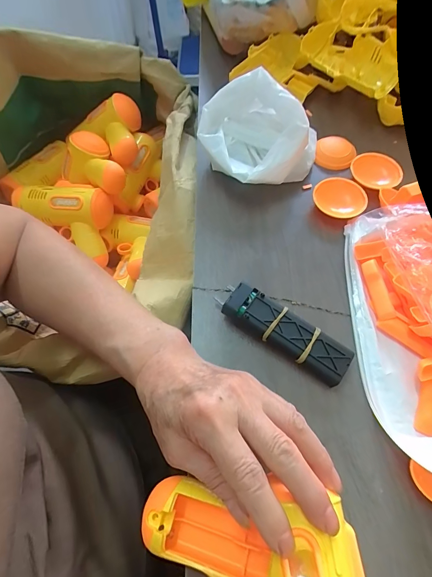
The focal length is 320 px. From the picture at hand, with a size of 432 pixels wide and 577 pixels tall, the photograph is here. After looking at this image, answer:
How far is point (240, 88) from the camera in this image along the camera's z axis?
347mm

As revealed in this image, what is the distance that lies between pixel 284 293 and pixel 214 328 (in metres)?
0.07

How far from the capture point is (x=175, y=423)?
18.5 centimetres

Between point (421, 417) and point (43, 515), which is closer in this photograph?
point (43, 515)

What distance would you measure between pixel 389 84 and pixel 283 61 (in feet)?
0.51

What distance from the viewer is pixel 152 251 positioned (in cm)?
38.6

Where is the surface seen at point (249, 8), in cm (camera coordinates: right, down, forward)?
(4.4, -36.8, 41.4)

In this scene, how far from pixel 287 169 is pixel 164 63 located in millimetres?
309

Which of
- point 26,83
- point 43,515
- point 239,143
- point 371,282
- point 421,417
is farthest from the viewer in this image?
point 26,83

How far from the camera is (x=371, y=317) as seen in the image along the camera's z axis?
280 millimetres

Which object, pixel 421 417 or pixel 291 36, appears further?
pixel 291 36

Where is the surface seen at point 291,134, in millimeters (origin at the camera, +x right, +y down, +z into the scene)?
(78, -158, 325)

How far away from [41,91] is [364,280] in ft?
1.80

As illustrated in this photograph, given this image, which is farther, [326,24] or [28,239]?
[326,24]

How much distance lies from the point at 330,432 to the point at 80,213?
0.41 m

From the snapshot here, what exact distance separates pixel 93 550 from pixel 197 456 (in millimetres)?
129

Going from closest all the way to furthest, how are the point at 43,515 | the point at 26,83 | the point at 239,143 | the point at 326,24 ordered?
the point at 43,515, the point at 239,143, the point at 326,24, the point at 26,83

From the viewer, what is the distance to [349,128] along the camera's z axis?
0.42 metres

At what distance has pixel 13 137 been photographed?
50.1cm

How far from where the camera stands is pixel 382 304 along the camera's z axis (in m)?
0.28

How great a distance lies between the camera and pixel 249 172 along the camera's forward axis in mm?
325

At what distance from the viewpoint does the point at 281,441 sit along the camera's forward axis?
17.0 centimetres

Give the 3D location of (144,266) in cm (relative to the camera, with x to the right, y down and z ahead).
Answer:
(-8.9, -2.7, 39.0)
